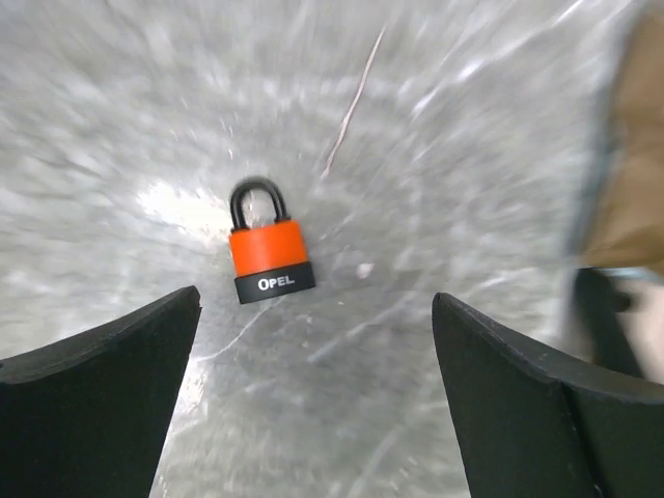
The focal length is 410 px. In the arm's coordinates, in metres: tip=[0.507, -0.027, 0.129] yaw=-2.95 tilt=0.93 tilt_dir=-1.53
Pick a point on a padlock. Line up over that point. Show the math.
Padlock: pixel (273, 267)
Where the gripper would land: (289, 286)
Error right in the image ≈ -0.010 m
Error up in the image ≈ 0.012 m
Image right, in the arm's axes = (cos(yaw), sin(yaw)) = (cos(-2.95), sin(-2.95)) = (-0.982, -0.190)
Image up, in the arm's axes = (-sin(yaw), cos(yaw)) = (0.190, -0.982)
Move = error right × image right + error up × image up = -0.010 × (-0.982, -0.190) + 0.012 × (0.190, -0.982) = (0.012, -0.010) m
New position = tip + move = (0.507, -0.027) + (0.012, -0.010) = (0.519, -0.037) m
Length of the move = √(0.012² + (-0.010)²) = 0.016 m
Lined up before the move (within 0.02 m)? 0.016 < 0.02, so yes
